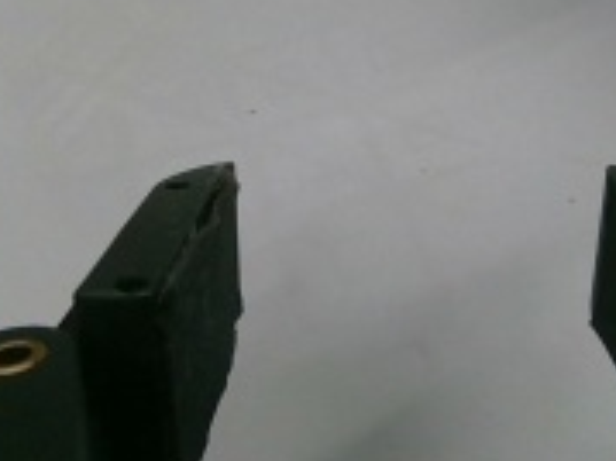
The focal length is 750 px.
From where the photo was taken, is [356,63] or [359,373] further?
[356,63]

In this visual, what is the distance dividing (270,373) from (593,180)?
8.1cm

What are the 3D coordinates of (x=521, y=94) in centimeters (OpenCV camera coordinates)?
(5.1, -3.3, 17.5)

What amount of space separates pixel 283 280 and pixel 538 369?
2.07 inches

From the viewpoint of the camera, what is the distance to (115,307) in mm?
72

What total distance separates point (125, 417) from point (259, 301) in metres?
0.077

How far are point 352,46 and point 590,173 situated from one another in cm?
6.7

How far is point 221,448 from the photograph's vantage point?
13.7 cm

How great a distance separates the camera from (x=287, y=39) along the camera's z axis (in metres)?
0.190

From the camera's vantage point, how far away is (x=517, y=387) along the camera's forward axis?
138 millimetres

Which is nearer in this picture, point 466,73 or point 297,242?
point 297,242

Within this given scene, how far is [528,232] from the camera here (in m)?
0.156

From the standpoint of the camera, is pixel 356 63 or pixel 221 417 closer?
pixel 221 417

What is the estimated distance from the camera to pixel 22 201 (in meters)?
0.169

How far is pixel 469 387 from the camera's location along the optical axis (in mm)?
139

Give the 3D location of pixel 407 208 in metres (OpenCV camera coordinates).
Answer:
(0.022, -0.005, 0.161)

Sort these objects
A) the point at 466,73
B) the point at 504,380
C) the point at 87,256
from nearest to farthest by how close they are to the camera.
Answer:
the point at 504,380 → the point at 87,256 → the point at 466,73

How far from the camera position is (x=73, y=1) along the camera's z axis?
0.203 meters

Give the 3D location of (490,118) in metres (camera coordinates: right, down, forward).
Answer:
(0.043, -0.026, 0.172)

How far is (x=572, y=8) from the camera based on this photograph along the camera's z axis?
19.0cm

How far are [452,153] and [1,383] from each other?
0.399 ft

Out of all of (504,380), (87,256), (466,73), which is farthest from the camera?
(466,73)

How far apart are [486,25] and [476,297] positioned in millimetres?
78
